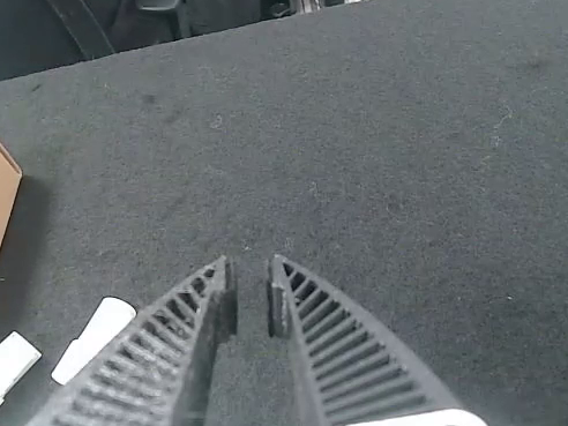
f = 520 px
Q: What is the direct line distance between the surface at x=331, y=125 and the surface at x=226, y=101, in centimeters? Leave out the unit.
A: 9.0
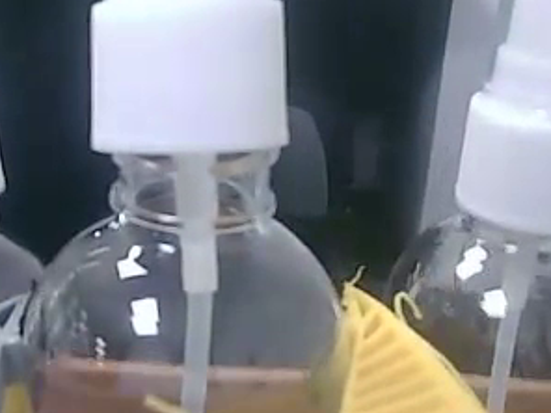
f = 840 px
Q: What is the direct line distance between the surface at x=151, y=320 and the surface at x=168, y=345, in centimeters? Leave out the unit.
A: 0.4
